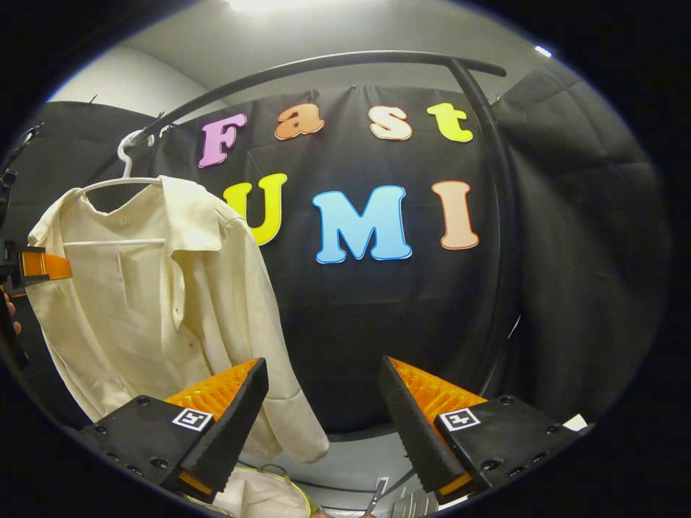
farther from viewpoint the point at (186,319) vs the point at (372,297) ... the point at (372,297)
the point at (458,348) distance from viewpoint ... 85 cm
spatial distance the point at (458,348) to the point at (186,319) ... 99 cm
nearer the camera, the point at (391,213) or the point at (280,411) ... the point at (280,411)
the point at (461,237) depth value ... 80 cm
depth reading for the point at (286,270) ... 87 cm
